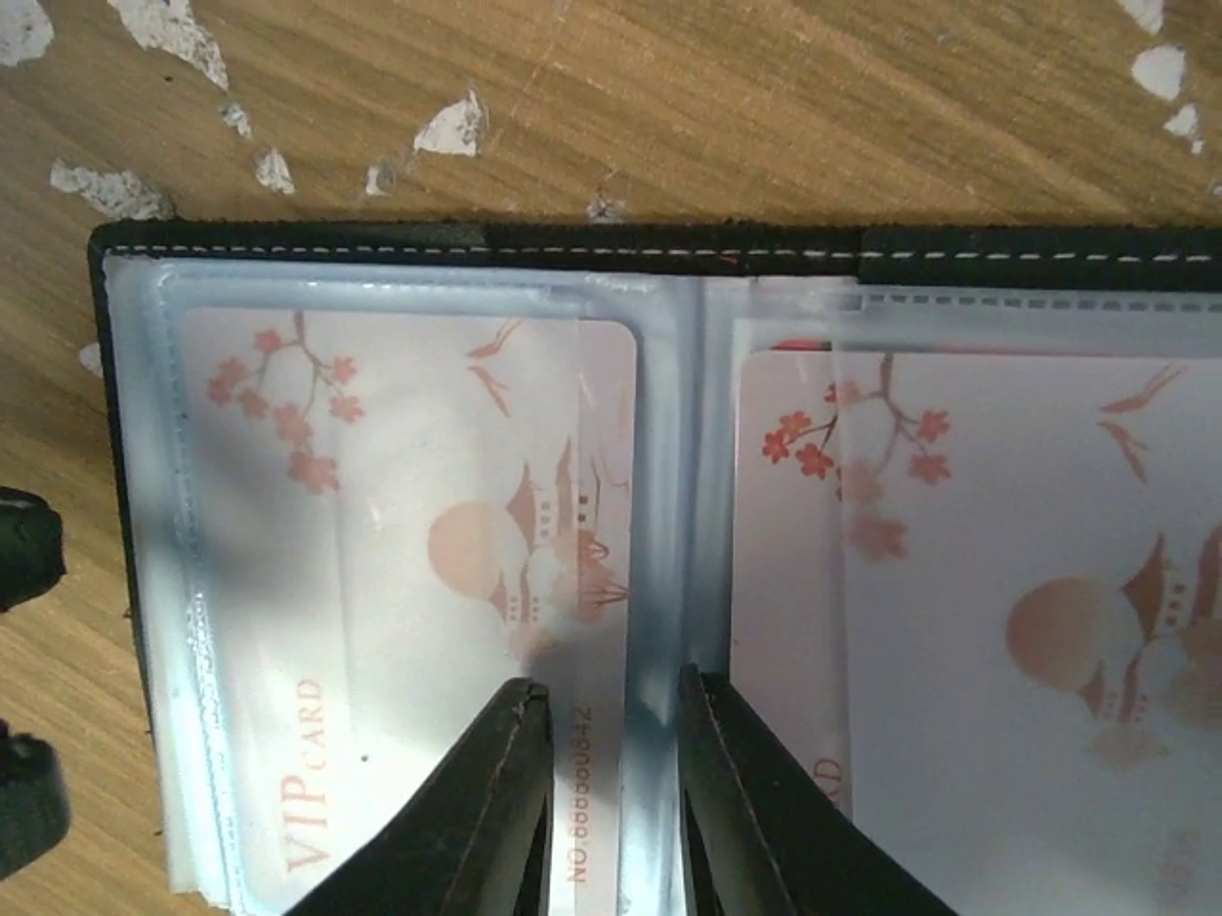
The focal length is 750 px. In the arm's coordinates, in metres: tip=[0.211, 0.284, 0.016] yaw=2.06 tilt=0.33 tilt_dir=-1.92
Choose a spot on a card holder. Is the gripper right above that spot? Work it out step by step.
Card holder: pixel (697, 296)
Where the gripper would land: (617, 717)
Offset right in the image ≈ 0.009 m
Offset up in the image ≈ 0.052 m
Image right, in the arm's axes = (cos(yaw), sin(yaw)) = (cos(2.06), sin(2.06)) = (-0.470, 0.883)
Image up, in the arm's axes = (-sin(yaw), cos(yaw)) = (-0.883, -0.470)
Move = offset right * image right + offset up * image up = 0.009 * (-0.470, 0.883) + 0.052 * (-0.883, -0.470) = (-0.050, -0.016) m
Goal = tip + move = (0.211, 0.284) + (-0.050, -0.016) = (0.161, 0.268) m
Length of the move = sqrt((-0.050)^2 + (-0.016)^2) = 0.052 m
Lined up (within 0.02 m)? 0.052 >= 0.02, so no
